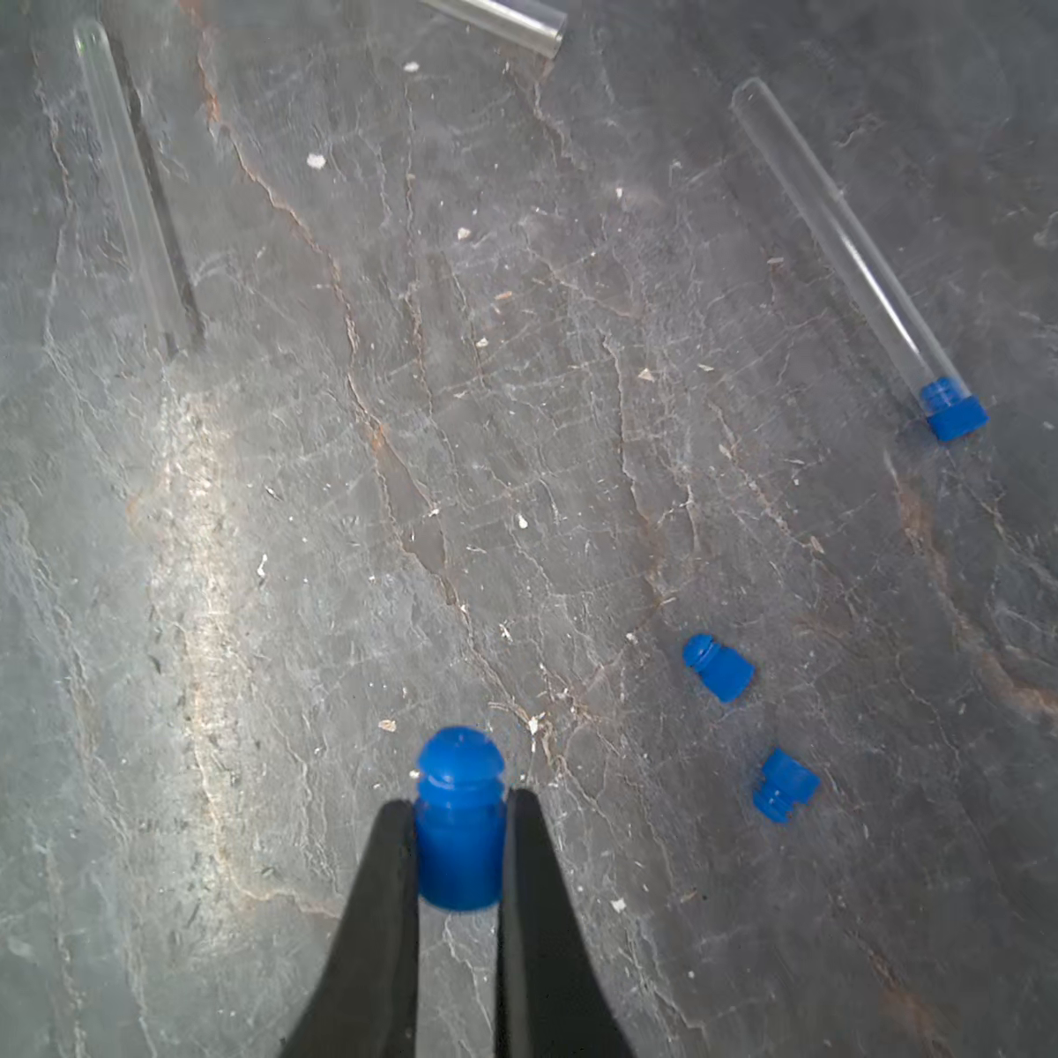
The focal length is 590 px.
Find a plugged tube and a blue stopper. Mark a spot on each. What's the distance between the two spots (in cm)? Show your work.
Plugged tube: pixel (854, 248), depth ≈ 24.7 cm
Blue stopper: pixel (459, 824), depth ≈ 8.7 cm
Gap across the image ≈ 22.4 cm
Depth gap = 24.7 - 8.7 = 16.0 cm
Straight-line distance = √(gap across the image² + depth gap²) = √(22.4² + 16.0²) = 27.5 cm
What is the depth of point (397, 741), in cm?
22.2
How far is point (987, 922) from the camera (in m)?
0.209
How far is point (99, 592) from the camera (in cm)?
23.3
